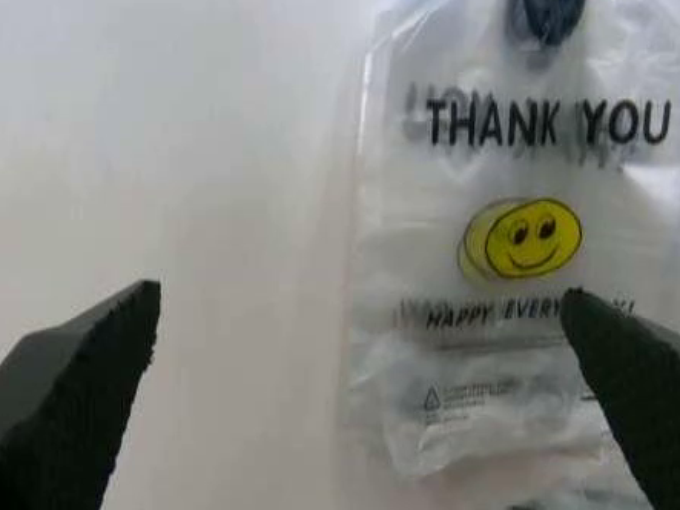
[request] From the camera, how far is the surface at [541, 83]?
[reply] 46.8 centimeters.
[request] Give the 3D distance separating the surface at [114, 158] and the surface at [255, 177].
[reply] 13.7 centimeters.
[request] Report the depth value at the surface at [427, 493].
[reply] 59.7 centimeters.
[request] From this vantage point, how far off is the surface at [366, 246]?
[reply] 45.7 centimeters.
[request] Can you tell how far the surface at [478, 186] is from the camera?
[reply] 47.2 centimeters.
[request] How long would a straight line from the surface at [366, 246] to the surface at [427, 493] be?
[reply] 27.6 centimeters.
[request] Give the depth of the surface at [255, 177] relative to the camera.
[reply] 49.5 centimeters.
[request] Work out how far the surface at [218, 46] is from the camera's viewpoint.
[reply] 46.6 centimeters.
